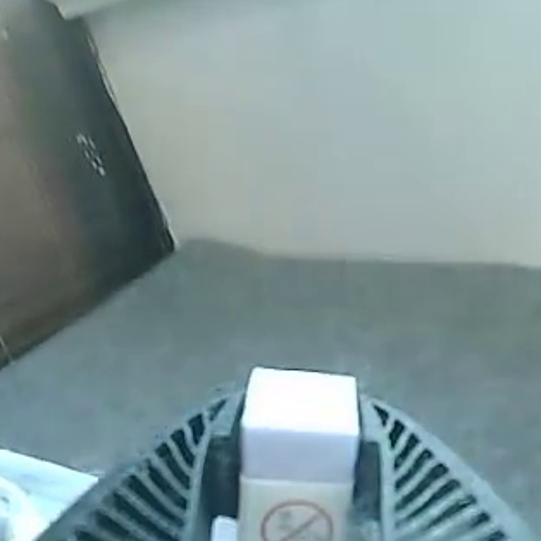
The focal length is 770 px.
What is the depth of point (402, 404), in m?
0.43
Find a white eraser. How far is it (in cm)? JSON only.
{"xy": [302, 422], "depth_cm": 11.4}
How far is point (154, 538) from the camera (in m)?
0.10
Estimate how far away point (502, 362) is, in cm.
44.0
